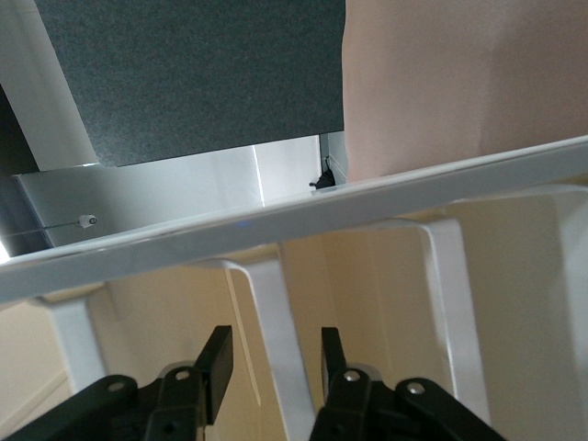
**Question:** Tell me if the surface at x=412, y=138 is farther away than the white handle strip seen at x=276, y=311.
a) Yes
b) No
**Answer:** a

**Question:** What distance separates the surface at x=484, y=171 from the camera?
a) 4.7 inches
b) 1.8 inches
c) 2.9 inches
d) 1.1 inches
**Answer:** a

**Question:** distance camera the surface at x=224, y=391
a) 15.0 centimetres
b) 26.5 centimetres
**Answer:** a

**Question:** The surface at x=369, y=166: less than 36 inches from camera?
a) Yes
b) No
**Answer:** a

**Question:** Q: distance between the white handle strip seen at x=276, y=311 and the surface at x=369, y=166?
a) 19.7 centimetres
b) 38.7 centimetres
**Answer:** b

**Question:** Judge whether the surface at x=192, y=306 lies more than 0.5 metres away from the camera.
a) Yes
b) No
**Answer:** b

